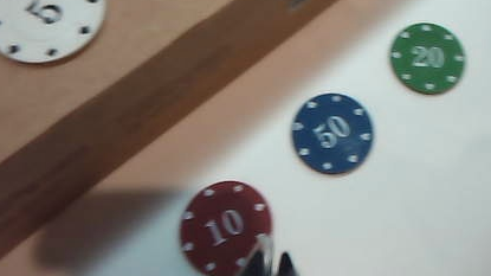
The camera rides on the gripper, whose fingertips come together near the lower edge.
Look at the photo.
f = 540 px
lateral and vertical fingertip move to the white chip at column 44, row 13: 8.6 cm left; 0.4 cm up.
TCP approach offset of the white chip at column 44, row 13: 10.3 cm.
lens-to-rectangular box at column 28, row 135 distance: 17.0 cm.
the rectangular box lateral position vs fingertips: 8.3 cm left.
